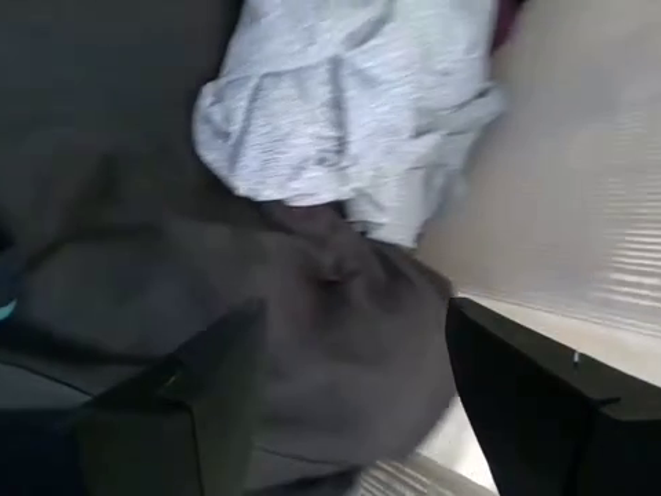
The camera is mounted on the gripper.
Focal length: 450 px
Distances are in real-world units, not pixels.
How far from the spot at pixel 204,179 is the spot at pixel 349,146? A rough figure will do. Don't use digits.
Seven centimetres

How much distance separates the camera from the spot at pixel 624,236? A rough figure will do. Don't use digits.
Twenty-three centimetres

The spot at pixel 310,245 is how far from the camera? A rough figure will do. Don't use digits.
Twenty centimetres

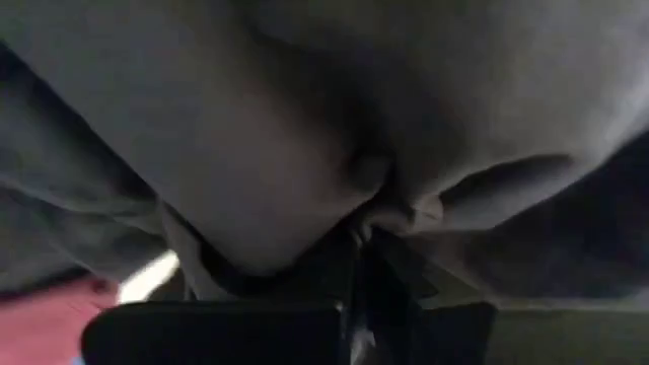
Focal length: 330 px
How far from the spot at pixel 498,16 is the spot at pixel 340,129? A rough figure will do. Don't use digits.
Four centimetres

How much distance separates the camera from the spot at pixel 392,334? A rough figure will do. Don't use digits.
Seven centimetres

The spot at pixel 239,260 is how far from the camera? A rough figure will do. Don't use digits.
Nine centimetres

